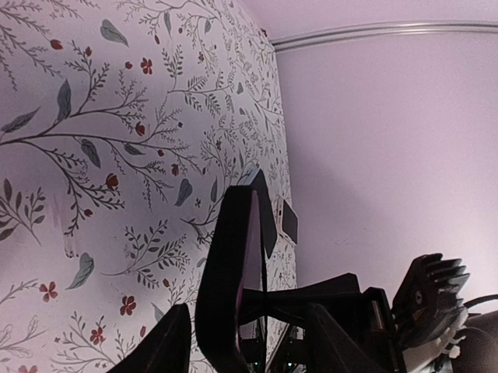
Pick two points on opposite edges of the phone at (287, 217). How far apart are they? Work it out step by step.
True size ~ 8.4 cm
Opposite edges: (287, 201), (287, 239)
Size in the image = 239 - 201 = 38 px
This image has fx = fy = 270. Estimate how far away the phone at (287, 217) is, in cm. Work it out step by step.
Depth = focal length * true size / size in the image = 270 * 8.4 / 38 = 59.7 cm
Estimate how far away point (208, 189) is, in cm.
29.8
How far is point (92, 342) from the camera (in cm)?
13.6
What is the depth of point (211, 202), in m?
0.303
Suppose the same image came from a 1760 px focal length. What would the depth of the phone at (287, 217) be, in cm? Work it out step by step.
Depth = focal length * true size / size in the image = 1760 * 8.4 / 38 = 389.1 cm
